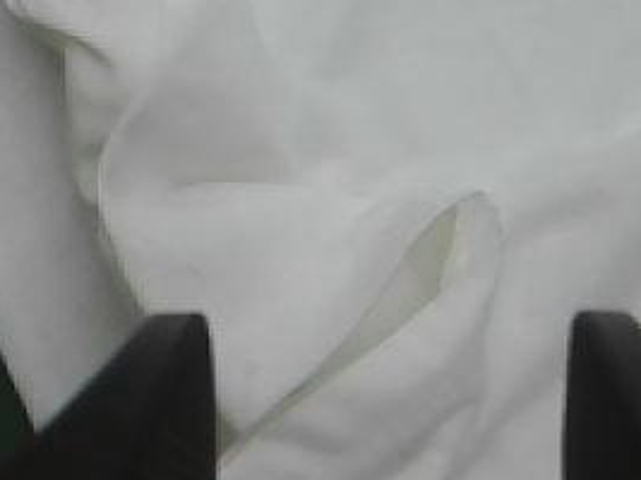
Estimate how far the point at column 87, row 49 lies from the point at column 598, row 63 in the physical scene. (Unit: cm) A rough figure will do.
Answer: Just about 13 centimeters.
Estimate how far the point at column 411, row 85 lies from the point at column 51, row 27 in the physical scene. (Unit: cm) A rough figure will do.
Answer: Just about 9 centimeters.
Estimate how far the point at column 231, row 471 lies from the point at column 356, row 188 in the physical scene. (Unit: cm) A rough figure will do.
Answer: Just about 8 centimeters.
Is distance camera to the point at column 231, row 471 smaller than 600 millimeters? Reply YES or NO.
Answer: YES.
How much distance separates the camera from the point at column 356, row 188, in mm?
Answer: 299 millimeters or so.
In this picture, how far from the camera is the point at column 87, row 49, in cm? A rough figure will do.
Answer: I'd estimate 28 centimeters.
